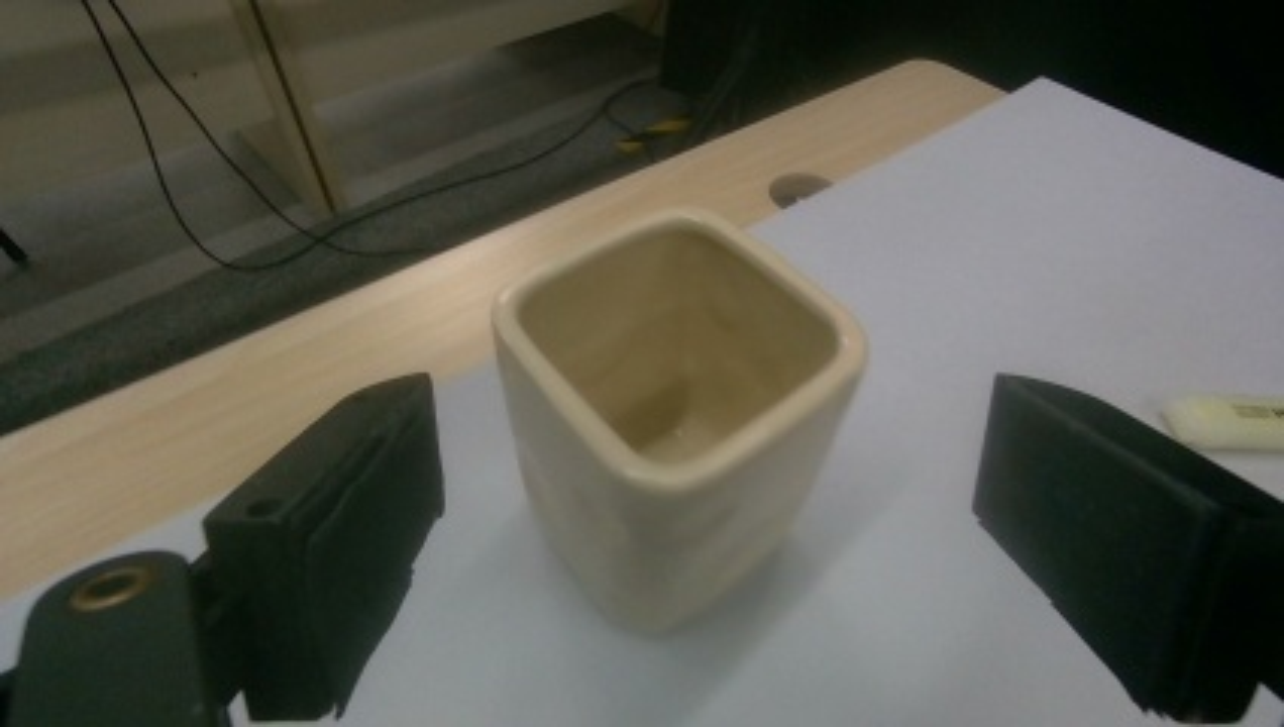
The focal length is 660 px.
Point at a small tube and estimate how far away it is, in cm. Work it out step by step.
Position in the image: (1215, 422)
Opposite edges: (1223, 398), (1223, 446)
Size in the image = 446 − 398 = 48 px
Actual size ≈ 2.2 cm
Distance = focal length × actual size / size in the image = 660 × 2.2 / 48 = 30.3 cm
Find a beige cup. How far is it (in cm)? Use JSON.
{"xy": [682, 355], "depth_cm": 23.9}
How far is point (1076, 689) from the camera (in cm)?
22.0
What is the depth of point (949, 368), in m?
0.312
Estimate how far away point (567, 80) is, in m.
1.849
